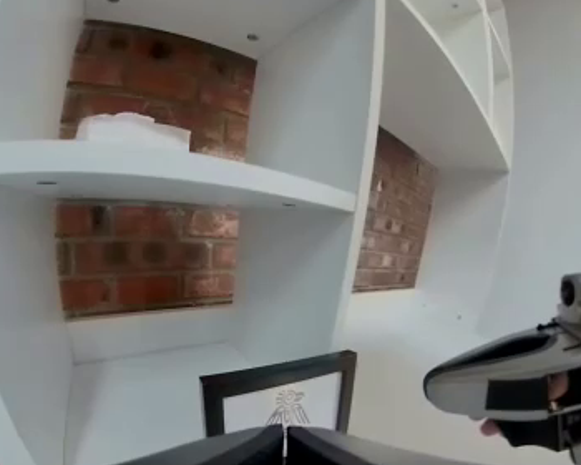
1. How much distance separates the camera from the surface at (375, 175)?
76.0 cm
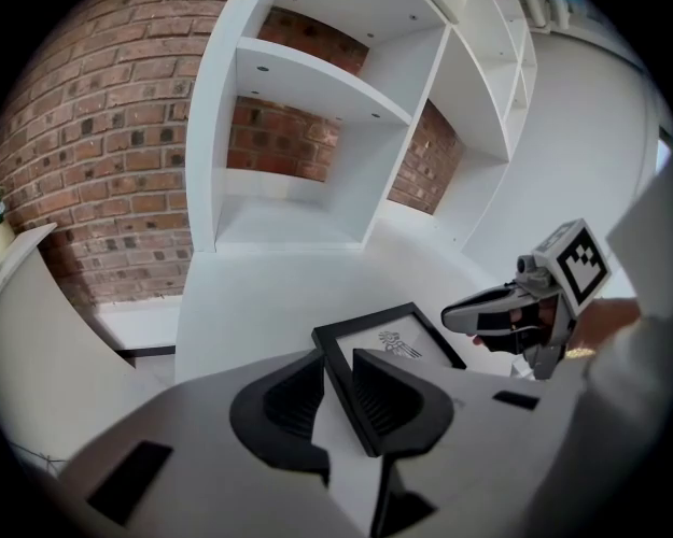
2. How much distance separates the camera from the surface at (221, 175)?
22.4 cm
